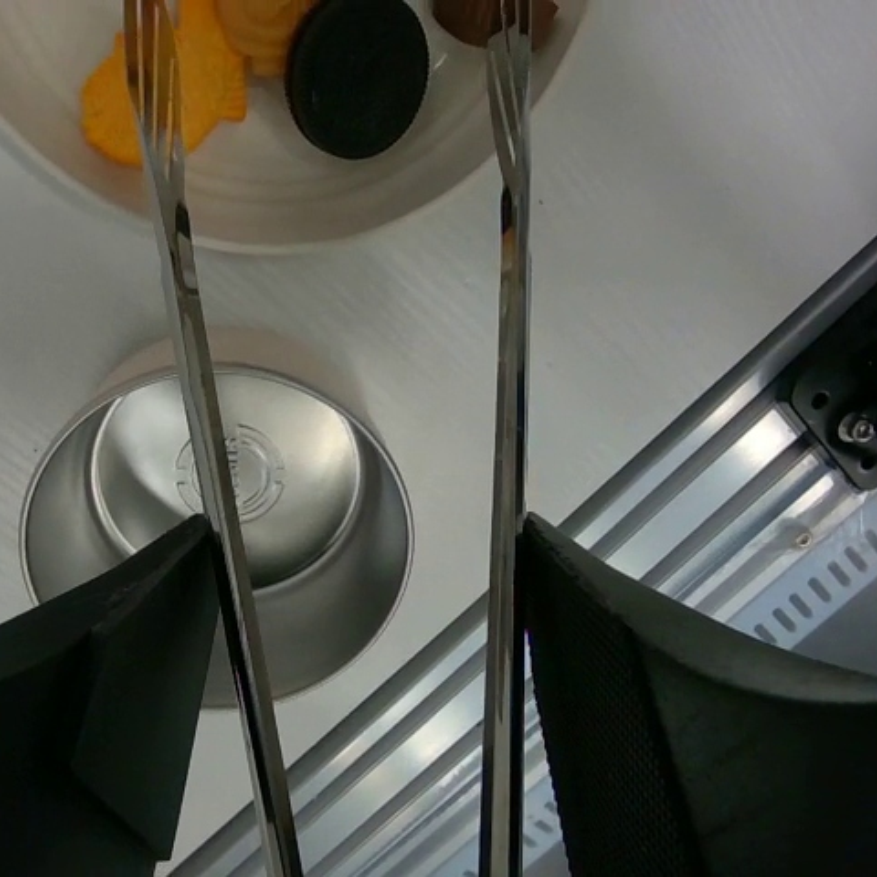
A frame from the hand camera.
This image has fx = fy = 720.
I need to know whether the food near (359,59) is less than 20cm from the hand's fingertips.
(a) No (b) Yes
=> (b)
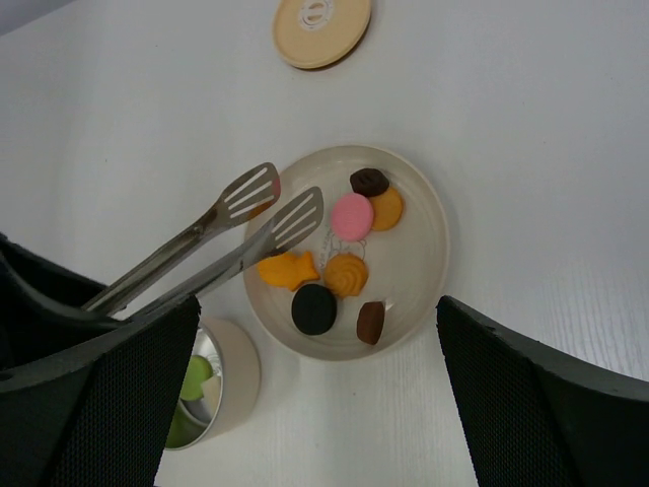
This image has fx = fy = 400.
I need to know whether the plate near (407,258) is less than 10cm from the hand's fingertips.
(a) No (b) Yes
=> (a)
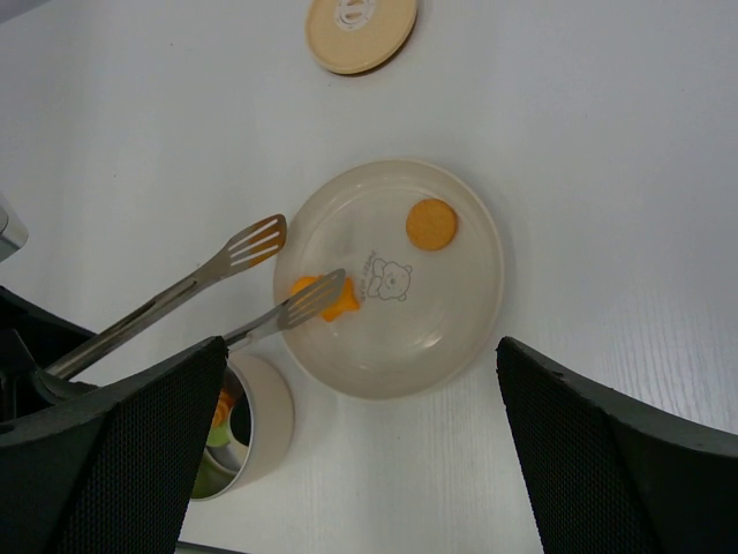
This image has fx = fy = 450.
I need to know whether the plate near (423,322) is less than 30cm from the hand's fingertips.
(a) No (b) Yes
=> (b)
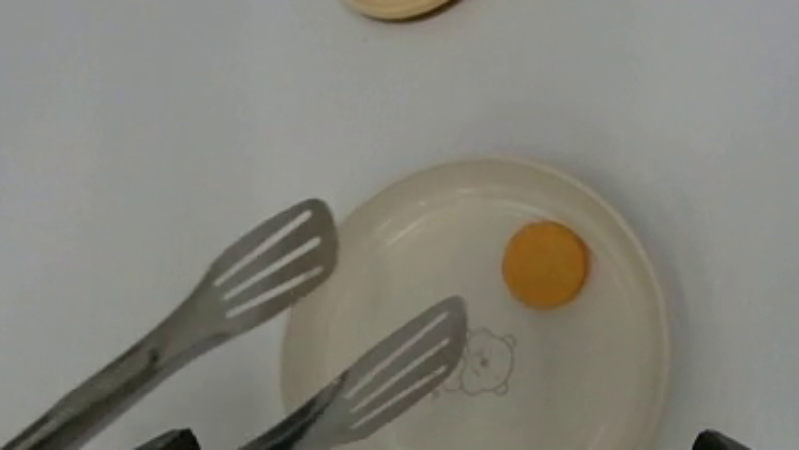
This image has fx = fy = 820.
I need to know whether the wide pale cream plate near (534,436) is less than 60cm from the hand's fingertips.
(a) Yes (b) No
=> (a)
